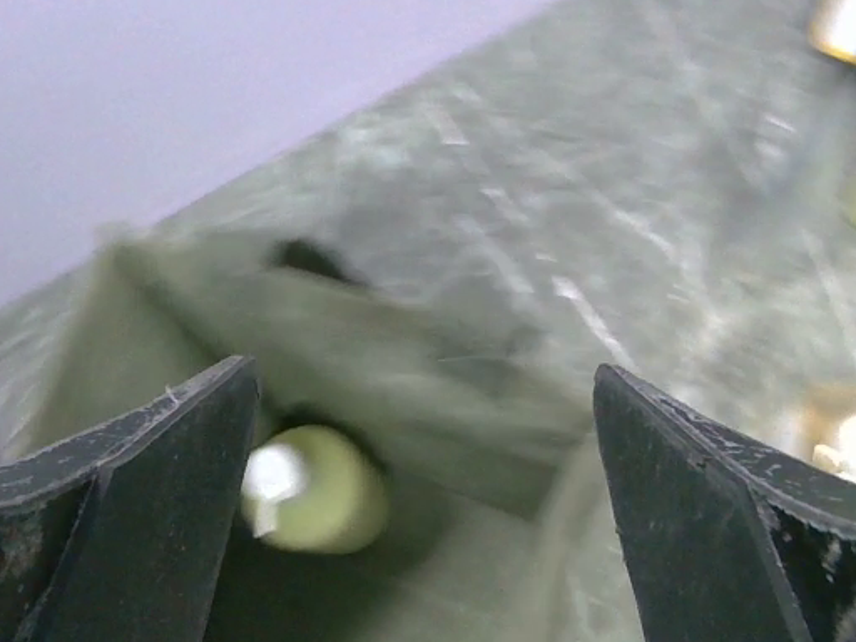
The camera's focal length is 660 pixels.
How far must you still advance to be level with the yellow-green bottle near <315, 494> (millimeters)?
79 millimeters
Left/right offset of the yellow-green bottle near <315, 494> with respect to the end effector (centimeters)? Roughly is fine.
Left 7 centimeters
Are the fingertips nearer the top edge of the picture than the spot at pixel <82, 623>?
Yes
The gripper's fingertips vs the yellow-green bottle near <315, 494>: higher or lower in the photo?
Higher
